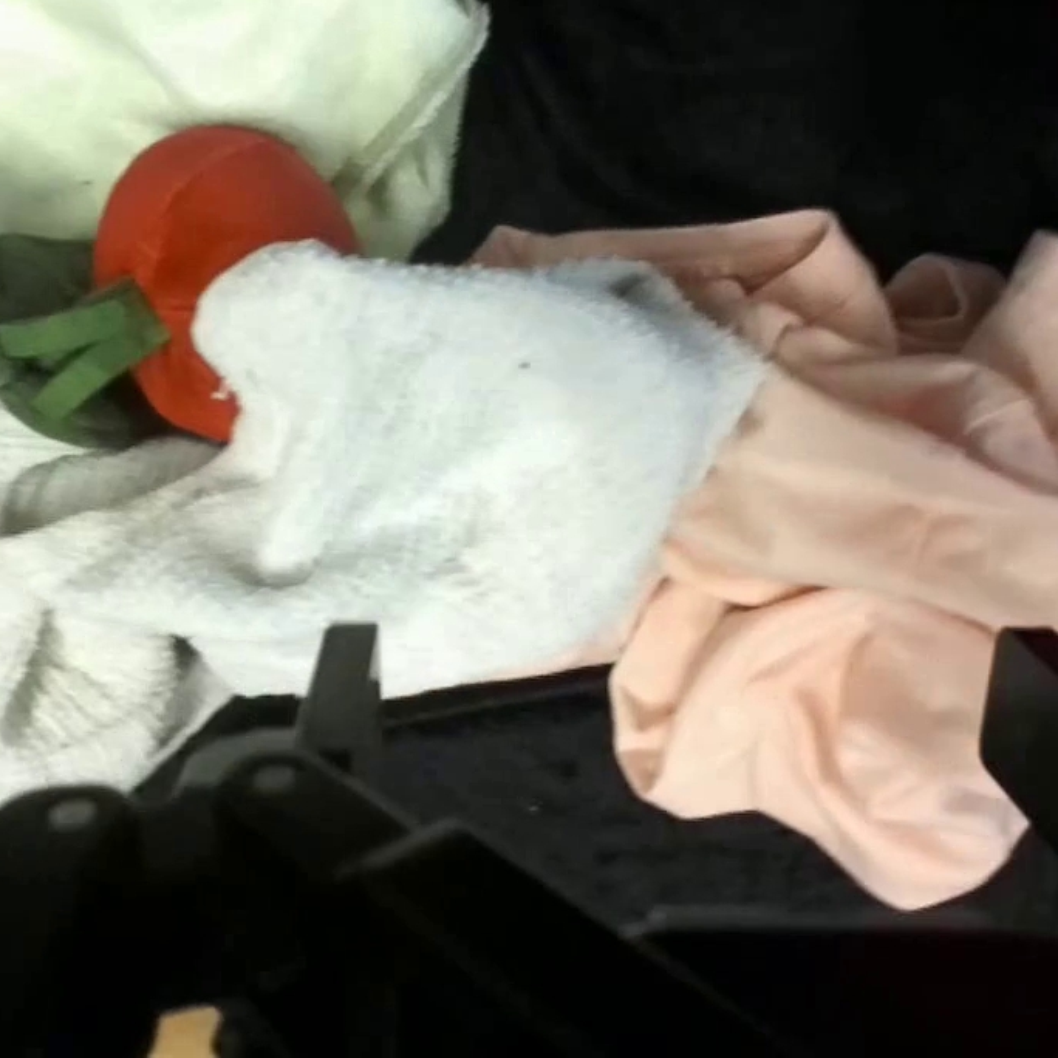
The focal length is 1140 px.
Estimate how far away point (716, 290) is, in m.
0.330
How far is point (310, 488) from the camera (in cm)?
27.3
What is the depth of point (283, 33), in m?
0.280
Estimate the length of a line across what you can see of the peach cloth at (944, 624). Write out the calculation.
Physical size: about 19.8 cm
Edge pixels: (827, 214), (1009, 851)
Size in pixels = sqrt((1009 - 827)^2 + (851 - 214)^2) = 662 px
